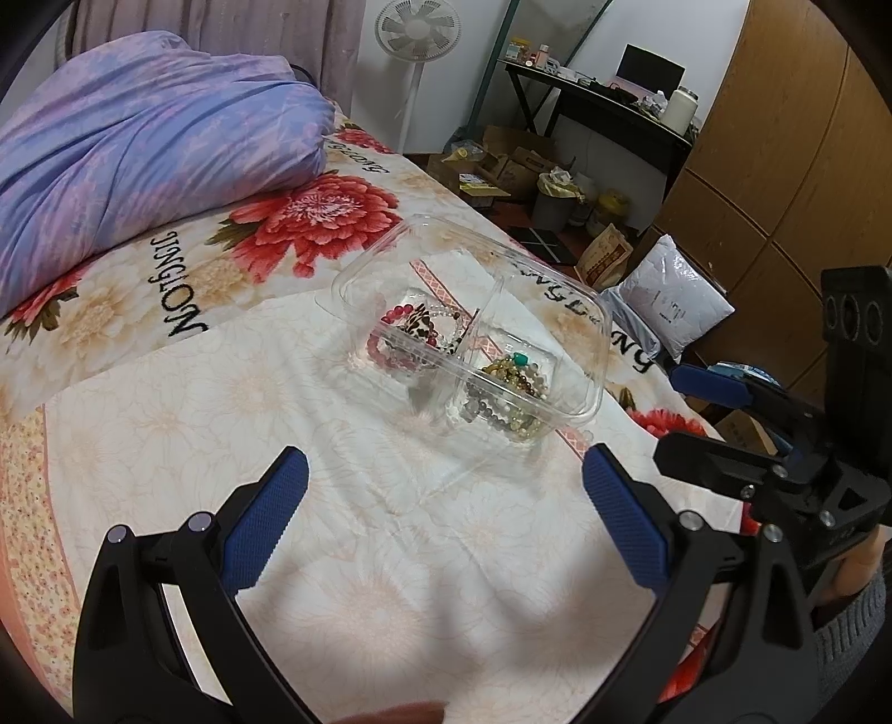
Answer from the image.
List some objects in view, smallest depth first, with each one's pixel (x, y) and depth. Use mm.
clear plastic container: [450, 328], 337 mm
white plastic package: [677, 303], 966 mm
black desk: [651, 141], 1201 mm
brown paper bag: [602, 265], 1208 mm
trash bin: [558, 197], 1354 mm
cardboard box: [475, 183], 1376 mm
cardboard box: [522, 156], 1401 mm

